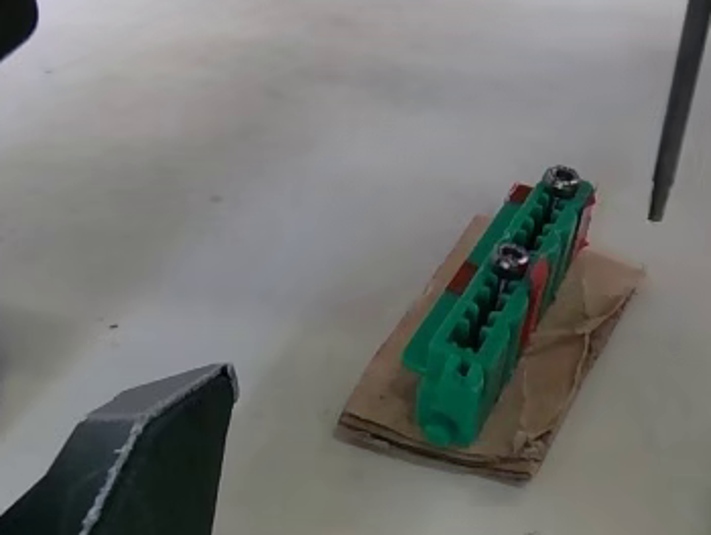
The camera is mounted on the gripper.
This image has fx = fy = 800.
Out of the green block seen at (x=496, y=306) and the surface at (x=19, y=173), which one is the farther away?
the surface at (x=19, y=173)
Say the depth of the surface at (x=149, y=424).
about 7.8 cm
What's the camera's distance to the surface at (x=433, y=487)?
about 9.8 cm
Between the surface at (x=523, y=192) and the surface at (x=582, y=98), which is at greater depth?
the surface at (x=582, y=98)
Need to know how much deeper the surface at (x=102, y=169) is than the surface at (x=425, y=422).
about 5.6 cm
